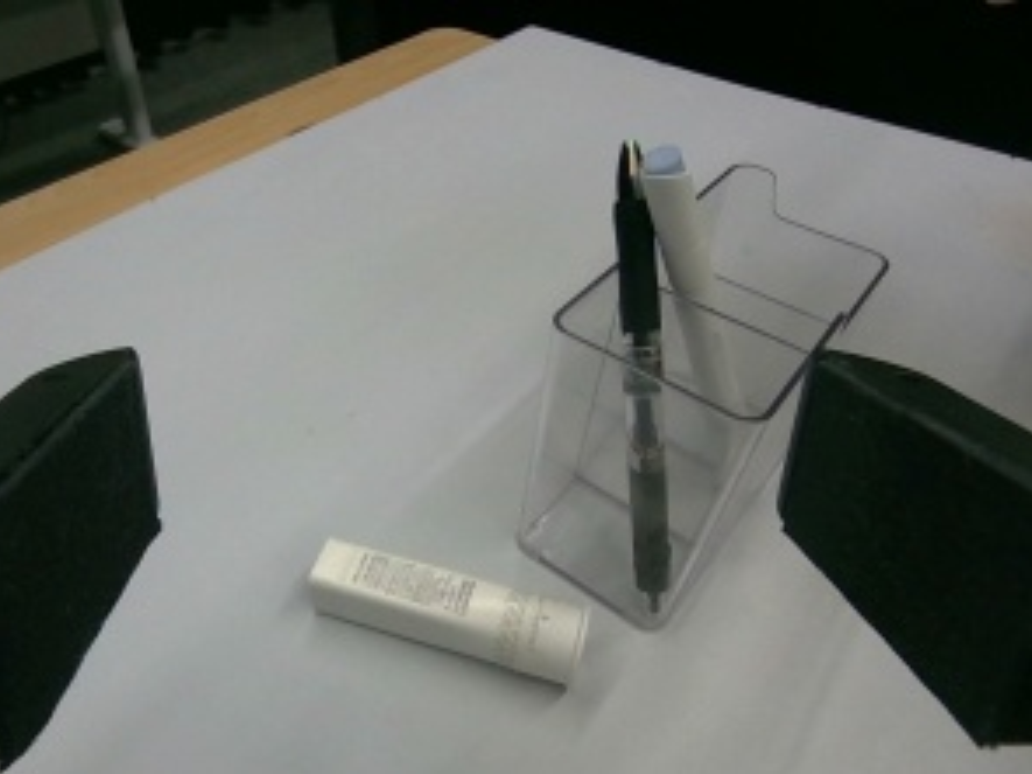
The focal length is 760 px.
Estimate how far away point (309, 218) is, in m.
0.437
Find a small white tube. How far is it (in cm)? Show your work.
Position in the image: (404, 597)
Opposite edges: (311, 569), (579, 649)
Size in the image = √((579 − 311)² + (649 − 569)²) = 280 px
Physical size ≈ 8.7 cm
Depth = focal length × physical size / size in the image = 760 × 8.7 / 280 = 23.6 cm
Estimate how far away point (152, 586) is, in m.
0.263
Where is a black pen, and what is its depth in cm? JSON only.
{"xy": [641, 316], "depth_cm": 22.2}
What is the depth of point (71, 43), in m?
1.662
